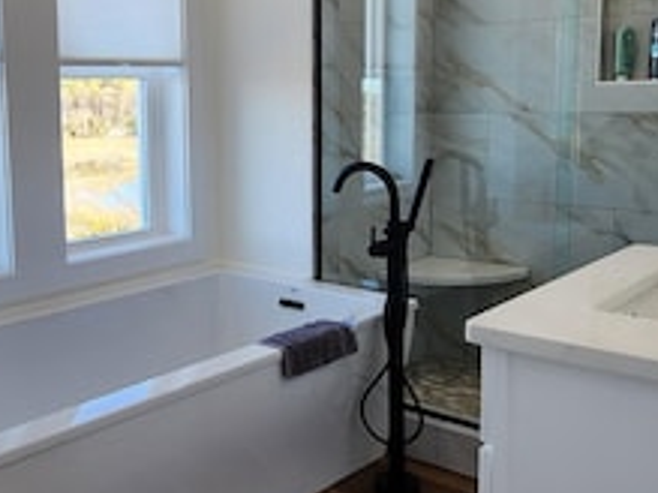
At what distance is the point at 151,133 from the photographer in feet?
10.8

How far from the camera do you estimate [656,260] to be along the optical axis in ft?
6.76

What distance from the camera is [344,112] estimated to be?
3367mm

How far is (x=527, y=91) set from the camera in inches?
138

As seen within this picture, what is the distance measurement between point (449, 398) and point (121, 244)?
1374mm

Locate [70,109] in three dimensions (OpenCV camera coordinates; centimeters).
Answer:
(-98, -52, 288)

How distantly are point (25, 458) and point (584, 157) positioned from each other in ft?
8.24

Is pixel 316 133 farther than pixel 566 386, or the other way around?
pixel 316 133

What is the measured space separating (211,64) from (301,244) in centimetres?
86

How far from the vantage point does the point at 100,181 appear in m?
3.06

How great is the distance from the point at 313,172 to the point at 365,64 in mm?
532

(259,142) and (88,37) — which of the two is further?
(259,142)

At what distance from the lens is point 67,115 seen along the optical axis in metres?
2.87

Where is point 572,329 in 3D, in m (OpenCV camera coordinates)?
(0.38, 0.13, 1.49)

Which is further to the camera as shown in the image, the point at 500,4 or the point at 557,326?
the point at 500,4

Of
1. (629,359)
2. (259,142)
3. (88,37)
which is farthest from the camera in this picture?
(259,142)

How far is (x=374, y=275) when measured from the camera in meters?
3.45

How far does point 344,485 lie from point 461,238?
51.1 inches

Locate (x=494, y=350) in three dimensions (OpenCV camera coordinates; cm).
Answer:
(27, 17, 152)

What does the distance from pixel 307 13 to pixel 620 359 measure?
2135 millimetres

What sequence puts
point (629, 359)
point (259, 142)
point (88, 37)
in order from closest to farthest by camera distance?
point (629, 359) < point (88, 37) < point (259, 142)

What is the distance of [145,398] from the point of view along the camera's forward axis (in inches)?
82.3

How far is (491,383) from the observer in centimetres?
154
